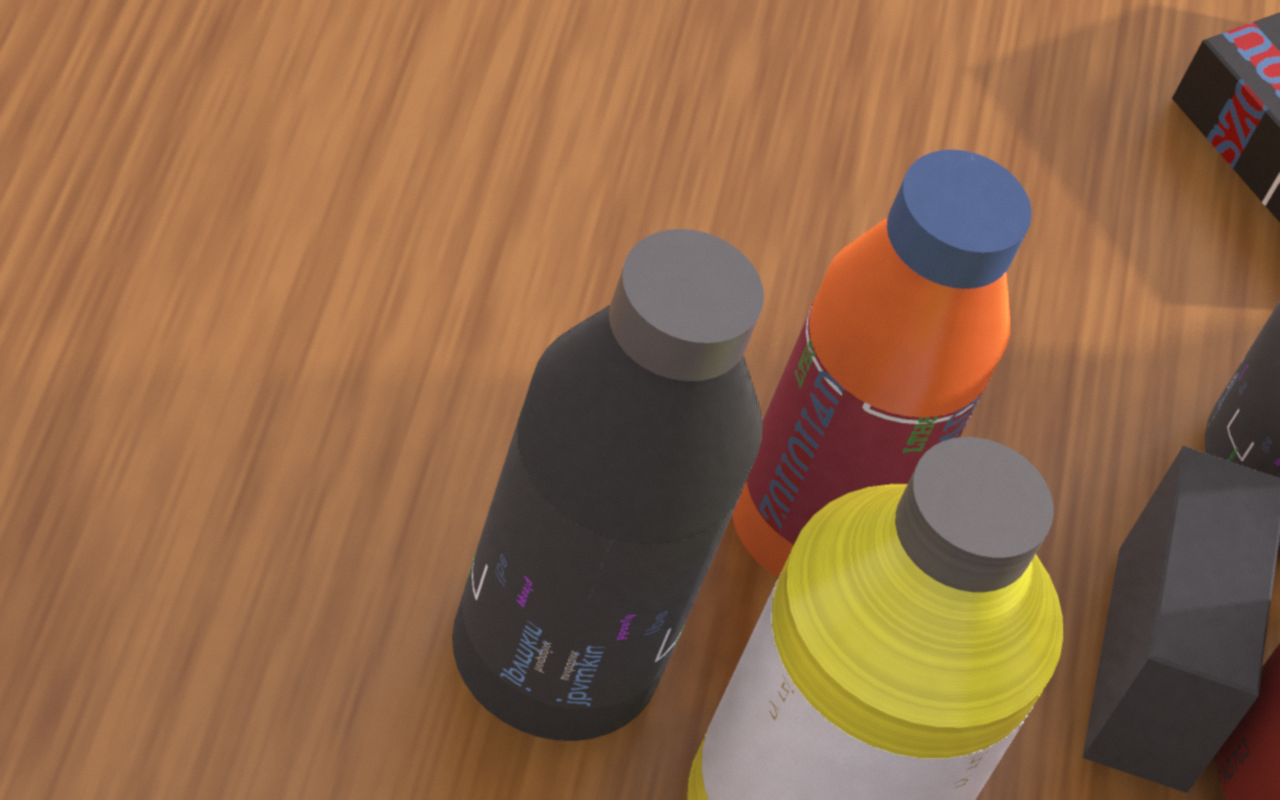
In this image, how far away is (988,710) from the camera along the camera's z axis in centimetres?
63.0

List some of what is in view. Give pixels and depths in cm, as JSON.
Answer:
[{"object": "bottle", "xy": [896, 641], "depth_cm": 62.3}]

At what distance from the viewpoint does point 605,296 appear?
0.80 meters

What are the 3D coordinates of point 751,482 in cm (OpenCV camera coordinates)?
(2.8, 2.1, 74.9)

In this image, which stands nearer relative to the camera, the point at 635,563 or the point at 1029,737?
the point at 635,563

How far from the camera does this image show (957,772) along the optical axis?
646mm

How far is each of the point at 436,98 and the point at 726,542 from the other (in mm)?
158

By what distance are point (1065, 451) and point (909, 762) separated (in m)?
0.18

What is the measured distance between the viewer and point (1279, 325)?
2.512 feet

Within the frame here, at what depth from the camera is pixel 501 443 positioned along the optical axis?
2.499 ft

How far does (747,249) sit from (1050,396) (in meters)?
0.09

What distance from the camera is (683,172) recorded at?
0.83 metres

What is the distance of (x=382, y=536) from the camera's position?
2.417 feet

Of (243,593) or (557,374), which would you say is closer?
(557,374)

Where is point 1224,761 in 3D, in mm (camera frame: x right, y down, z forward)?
(144, 89, 739)

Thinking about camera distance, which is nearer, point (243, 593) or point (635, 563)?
point (635, 563)

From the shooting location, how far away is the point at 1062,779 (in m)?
0.74
